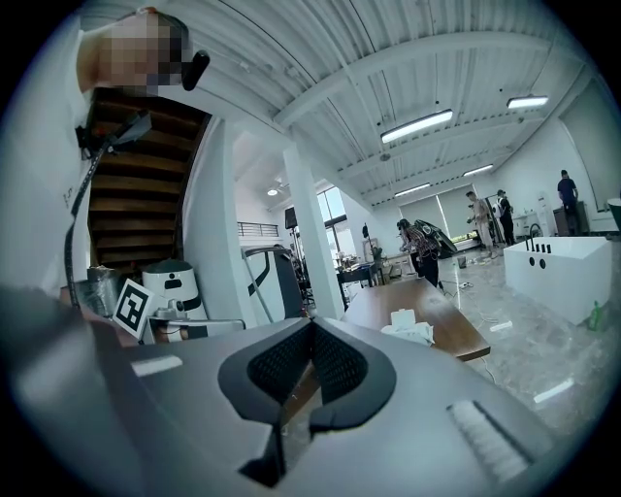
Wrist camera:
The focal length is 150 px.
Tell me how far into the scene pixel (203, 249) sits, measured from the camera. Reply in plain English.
From where the picture was taken, pixel (203, 249) is about 131.6 cm away.
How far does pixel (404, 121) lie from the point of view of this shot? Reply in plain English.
The estimated depth of pixel (404, 121) from the camera is 168.2 cm.
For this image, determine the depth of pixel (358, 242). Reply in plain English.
Pixel (358, 242) appears at a camera distance of 651.3 cm.
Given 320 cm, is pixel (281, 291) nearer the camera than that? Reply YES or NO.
YES
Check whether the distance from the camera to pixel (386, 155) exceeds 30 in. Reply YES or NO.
YES
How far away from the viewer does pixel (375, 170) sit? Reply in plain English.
From the lens, pixel (375, 170) is about 328.2 cm away.
